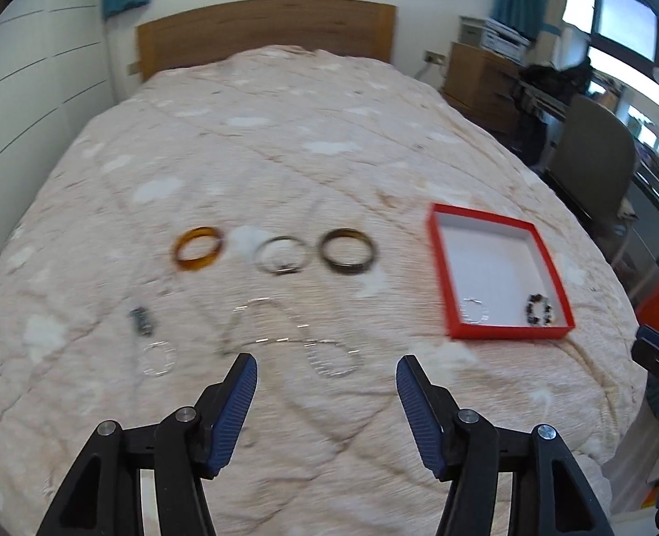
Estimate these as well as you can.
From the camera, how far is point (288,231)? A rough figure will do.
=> About 39 cm from the camera.
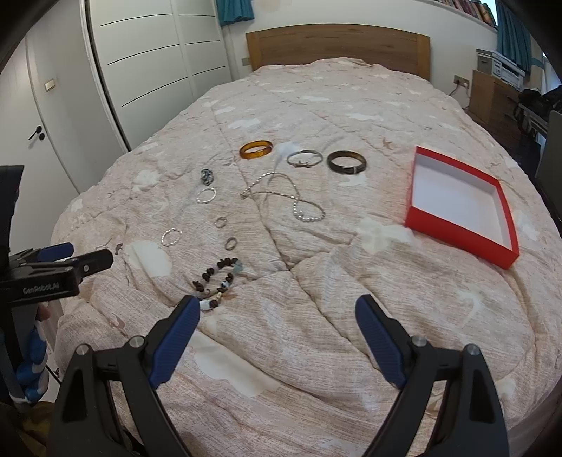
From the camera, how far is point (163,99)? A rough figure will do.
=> About 106 cm from the camera.
